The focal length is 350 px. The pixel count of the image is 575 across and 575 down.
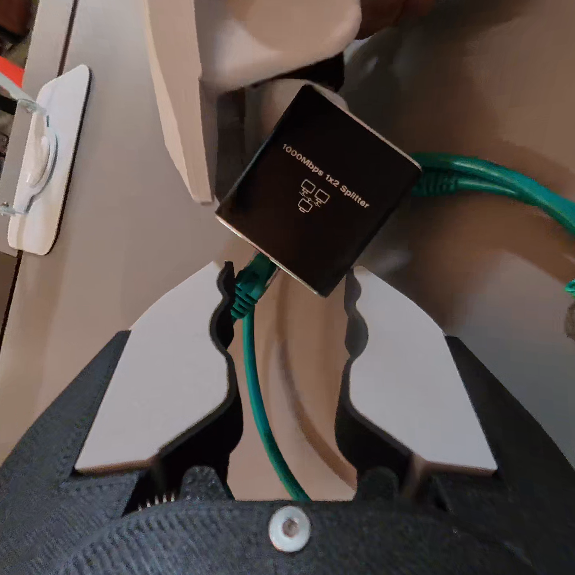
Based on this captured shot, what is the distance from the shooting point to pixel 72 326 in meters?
0.346

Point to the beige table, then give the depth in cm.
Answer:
[532, 34], 13.8 cm

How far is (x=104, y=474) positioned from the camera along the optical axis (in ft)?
0.202

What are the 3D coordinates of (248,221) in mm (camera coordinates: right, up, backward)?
(-14, 23, -124)

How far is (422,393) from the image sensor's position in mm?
74

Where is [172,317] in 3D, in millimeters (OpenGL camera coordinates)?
(-32, -9, -98)

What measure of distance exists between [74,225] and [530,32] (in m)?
0.404

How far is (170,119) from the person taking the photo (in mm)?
105

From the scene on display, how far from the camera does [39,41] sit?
0.539 m

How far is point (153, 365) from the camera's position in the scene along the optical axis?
0.272 feet

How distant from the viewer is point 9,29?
11.066 ft

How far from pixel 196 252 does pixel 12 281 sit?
374 mm

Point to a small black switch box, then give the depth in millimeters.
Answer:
[317,191], 119 millimeters

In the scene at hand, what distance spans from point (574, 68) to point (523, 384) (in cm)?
11.9

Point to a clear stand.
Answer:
(52, 164)

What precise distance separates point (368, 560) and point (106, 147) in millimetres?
407

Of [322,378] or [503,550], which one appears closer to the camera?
[503,550]

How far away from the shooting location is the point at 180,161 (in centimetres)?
10.9
